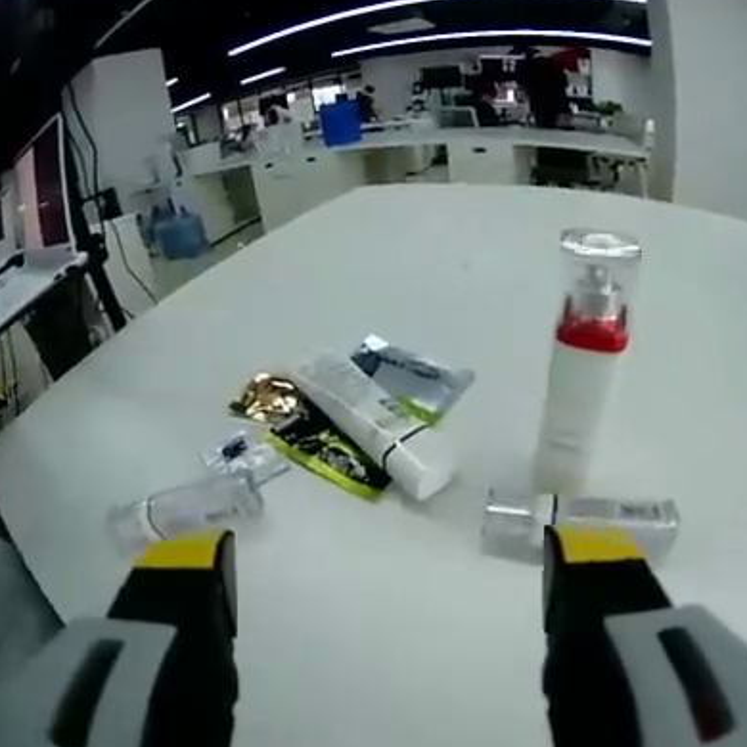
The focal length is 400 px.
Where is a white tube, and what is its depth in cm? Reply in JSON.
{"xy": [418, 460], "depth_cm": 24.9}
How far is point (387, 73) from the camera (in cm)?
500.7
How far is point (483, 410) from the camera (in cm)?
31.4
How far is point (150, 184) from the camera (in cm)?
335.8
